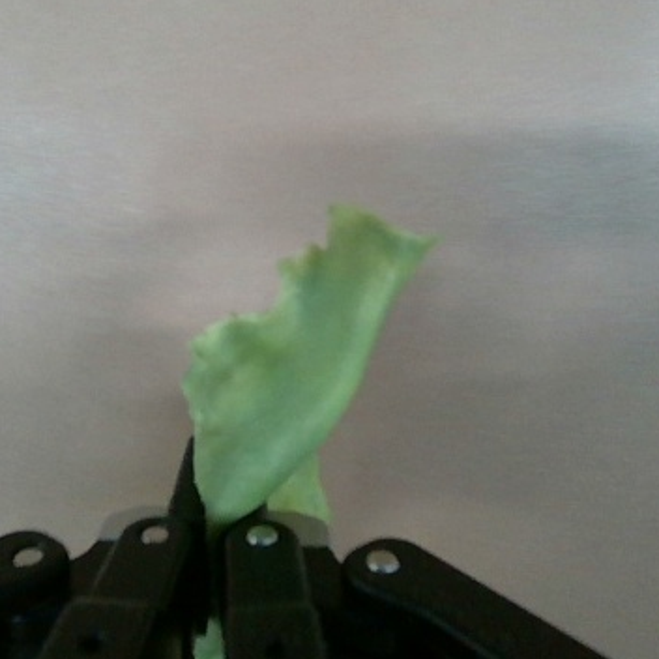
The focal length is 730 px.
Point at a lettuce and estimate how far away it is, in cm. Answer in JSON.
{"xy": [292, 371], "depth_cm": 12.7}
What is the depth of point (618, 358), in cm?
21.3
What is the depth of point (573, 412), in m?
0.213
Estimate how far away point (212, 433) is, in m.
0.130
